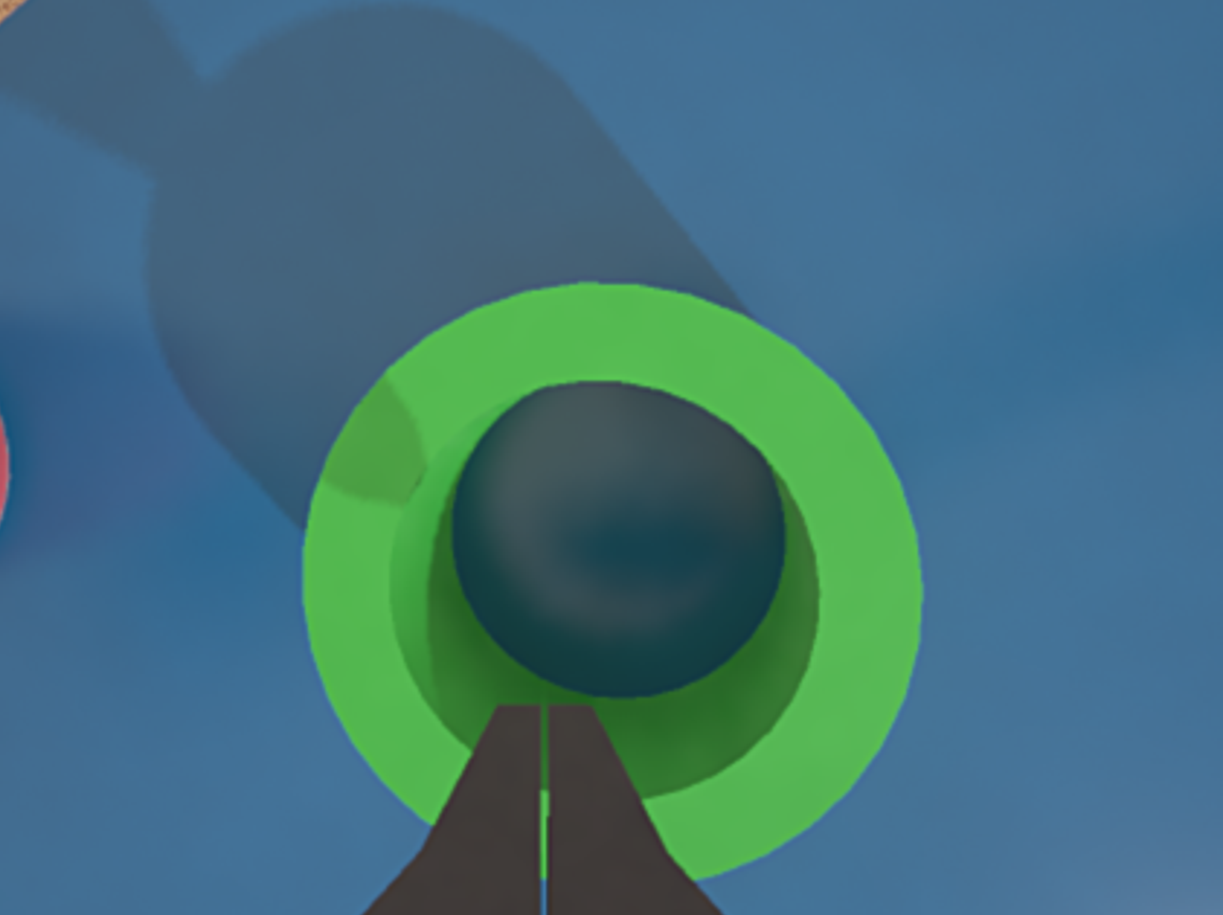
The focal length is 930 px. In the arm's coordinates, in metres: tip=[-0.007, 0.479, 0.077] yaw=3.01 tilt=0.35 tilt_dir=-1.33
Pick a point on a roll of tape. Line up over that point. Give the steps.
Roll of tape: pixel (681, 745)
Where the gripper would land: (589, 592)
Error right in the image: about 0.021 m
Error up in the image: about -0.021 m
Image right, in the arm's axes = (cos(yaw), sin(yaw)) = (cos(3.01), sin(3.01)) = (-0.991, 0.131)
Image up, in the arm's axes = (-sin(yaw), cos(yaw)) = (-0.131, -0.991)
Move = error right * image right + error up * image up = 0.021 * (-0.991, 0.131) + (-0.021) * (-0.131, -0.991) = (-0.018, 0.024) m
Goal = tip + move = (-0.007, 0.479) + (-0.018, 0.024) = (-0.025, 0.503) m
Length of the move = sqrt((-0.018)^2 + 0.024^2) = 0.030 m
Lined up before the move (within 0.02 m)? 0.030 >= 0.02, so no
